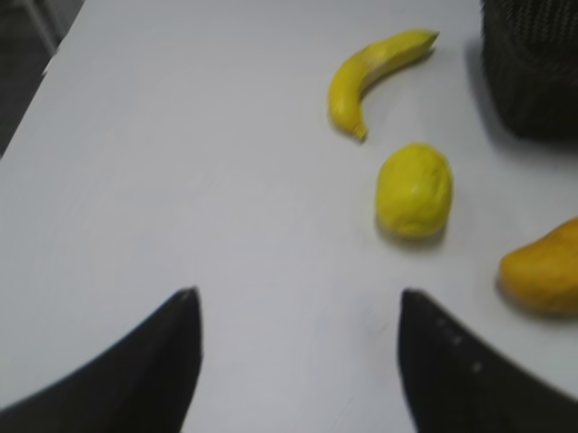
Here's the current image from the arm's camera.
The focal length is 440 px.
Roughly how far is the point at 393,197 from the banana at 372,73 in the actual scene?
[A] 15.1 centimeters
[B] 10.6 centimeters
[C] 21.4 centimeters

C

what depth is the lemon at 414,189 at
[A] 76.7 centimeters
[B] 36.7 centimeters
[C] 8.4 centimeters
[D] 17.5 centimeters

B

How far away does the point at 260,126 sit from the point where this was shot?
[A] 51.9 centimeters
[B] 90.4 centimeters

A

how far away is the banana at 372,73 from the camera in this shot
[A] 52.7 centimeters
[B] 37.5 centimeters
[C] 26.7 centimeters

A

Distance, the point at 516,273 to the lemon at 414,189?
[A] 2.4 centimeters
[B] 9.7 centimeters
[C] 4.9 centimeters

B

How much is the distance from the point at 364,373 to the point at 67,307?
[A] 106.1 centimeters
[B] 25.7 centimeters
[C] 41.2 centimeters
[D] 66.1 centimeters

B

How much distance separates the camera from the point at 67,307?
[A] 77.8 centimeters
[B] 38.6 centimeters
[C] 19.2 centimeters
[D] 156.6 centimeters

B

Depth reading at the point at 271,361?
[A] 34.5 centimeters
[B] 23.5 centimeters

A

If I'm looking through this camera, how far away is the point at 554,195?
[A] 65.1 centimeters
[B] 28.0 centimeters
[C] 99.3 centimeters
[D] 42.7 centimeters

D

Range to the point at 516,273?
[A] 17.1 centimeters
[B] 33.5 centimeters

B

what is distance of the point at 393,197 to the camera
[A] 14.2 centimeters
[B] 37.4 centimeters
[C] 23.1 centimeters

B

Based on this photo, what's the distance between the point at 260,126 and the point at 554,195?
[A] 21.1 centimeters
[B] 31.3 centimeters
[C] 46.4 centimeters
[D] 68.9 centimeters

B

